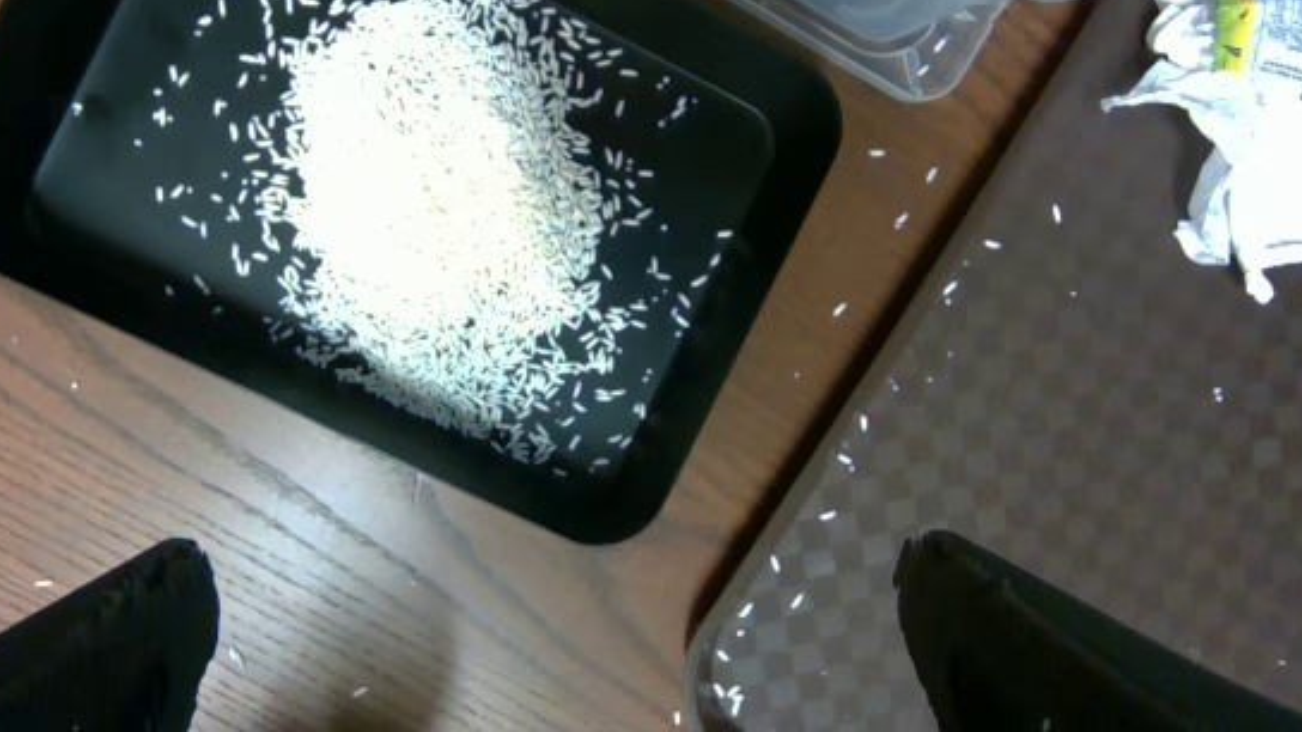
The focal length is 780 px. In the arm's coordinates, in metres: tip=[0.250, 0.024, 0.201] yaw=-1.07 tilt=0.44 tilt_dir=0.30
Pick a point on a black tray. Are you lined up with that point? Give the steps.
Black tray: pixel (37, 180)
Where the gripper would land: (499, 378)
Offset right in the picture ≈ -0.172 m
Offset up in the picture ≈ 0.073 m
Picture right, in the arm's axes = (cos(yaw), sin(yaw)) = (cos(-1.07), sin(-1.07)) = (0.480, -0.877)
Picture up, in the arm's axes = (-sin(yaw), cos(yaw)) = (0.877, 0.480)
Move = offset right × picture right + offset up × picture up = -0.172 × (0.480, -0.877) + 0.073 × (0.877, 0.480) = (-0.019, 0.186) m
Target = tip + move = (0.250, 0.024) + (-0.019, 0.186) = (0.231, 0.210) m
Distance to move = √((-0.019)² + 0.186²) = 0.187 m
Lined up (within 0.02 m)? 0.187 ≥ 0.02, so no
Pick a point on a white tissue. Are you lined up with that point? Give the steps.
White tissue: pixel (1245, 99)
Where the gripper would land: (499, 378)
Offset right in the picture ≈ 0.275 m
Offset up in the picture ≈ 0.109 m
Picture right, in the arm's axes = (cos(yaw), sin(yaw)) = (cos(-1.07), sin(-1.07)) = (0.480, -0.877)
Picture up, in the arm's axes = (-sin(yaw), cos(yaw)) = (0.877, 0.480)
Move = offset right × picture right + offset up × picture up = 0.275 × (0.480, -0.877) + 0.109 × (0.877, 0.480) = (0.228, -0.189) m
Target = tip + move = (0.250, 0.024) + (0.228, -0.189) = (0.478, -0.165) m
Distance to move = √(0.228² + (-0.189)²) = 0.296 m
Lined up (within 0.02 m)? 0.296 ≥ 0.02, so no
